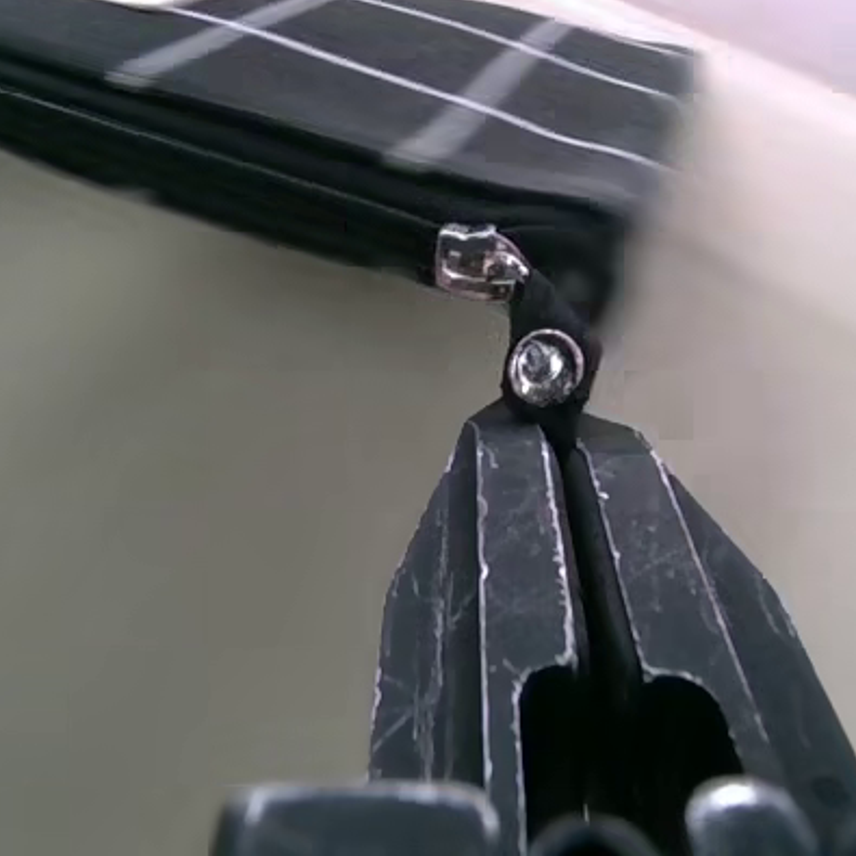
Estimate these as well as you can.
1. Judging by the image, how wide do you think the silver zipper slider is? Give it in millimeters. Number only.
11
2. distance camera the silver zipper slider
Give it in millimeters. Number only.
95
